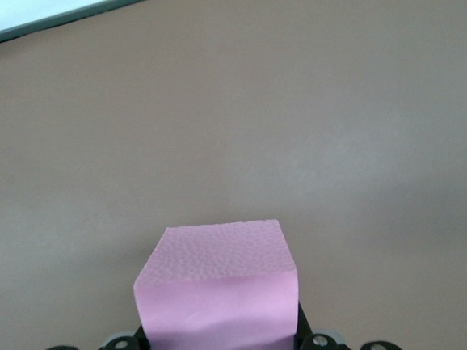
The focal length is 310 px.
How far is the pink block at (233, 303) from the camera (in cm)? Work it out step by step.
True size ≈ 5.7 cm
Edges: (136, 303), (297, 303)
Apparent size = 297 - 136 = 161 px
Distance = focal length × true size / apparent size = 310 × 5.7 / 161 = 11.0 cm
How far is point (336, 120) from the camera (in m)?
0.362
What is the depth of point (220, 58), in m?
0.371
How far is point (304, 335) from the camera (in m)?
0.119
